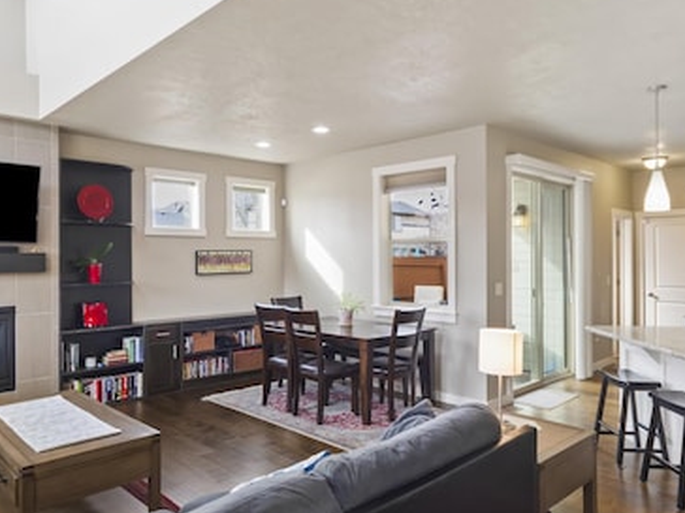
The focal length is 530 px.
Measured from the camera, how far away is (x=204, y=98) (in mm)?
4035

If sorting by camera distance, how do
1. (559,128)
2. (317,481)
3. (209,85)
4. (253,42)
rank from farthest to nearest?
(559,128) > (209,85) > (253,42) > (317,481)

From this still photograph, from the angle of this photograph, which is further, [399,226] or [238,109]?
[399,226]

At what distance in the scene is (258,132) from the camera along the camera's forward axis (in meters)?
5.21

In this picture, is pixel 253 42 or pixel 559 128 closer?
pixel 253 42

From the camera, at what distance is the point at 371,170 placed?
597 cm

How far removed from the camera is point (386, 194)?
590 centimetres

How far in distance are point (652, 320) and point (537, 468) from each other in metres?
6.28

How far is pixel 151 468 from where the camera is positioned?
8.73 ft

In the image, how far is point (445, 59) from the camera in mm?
3339

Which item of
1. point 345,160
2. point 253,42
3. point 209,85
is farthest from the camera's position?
point 345,160

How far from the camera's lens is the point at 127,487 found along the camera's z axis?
10.6ft

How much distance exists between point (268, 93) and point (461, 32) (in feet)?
5.21

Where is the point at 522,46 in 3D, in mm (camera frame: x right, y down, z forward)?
(1045, -1240, 3150)

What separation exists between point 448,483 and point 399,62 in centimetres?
261

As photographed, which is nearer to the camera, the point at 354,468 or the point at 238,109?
the point at 354,468

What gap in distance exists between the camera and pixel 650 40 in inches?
122

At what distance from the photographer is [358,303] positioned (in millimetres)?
5281

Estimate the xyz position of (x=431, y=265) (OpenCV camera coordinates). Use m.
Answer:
(0.92, 0.10, 5.57)

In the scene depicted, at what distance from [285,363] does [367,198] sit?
7.11ft

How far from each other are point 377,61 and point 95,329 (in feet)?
12.1

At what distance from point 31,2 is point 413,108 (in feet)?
10.5

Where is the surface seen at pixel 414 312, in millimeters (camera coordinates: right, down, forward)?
(608, 484, 4571)
